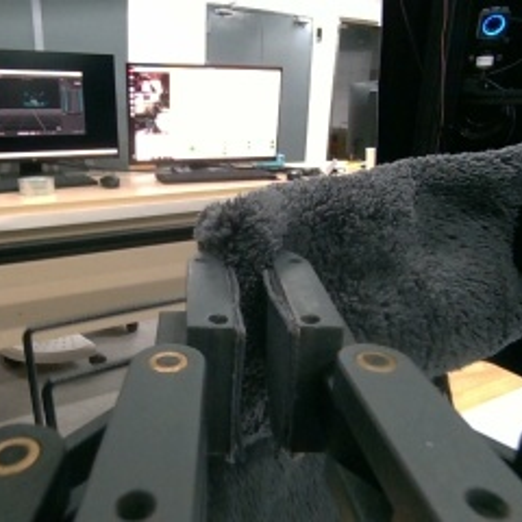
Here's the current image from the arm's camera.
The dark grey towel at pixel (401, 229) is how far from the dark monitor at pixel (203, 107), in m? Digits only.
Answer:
1.703
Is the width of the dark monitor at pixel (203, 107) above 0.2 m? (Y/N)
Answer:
Y
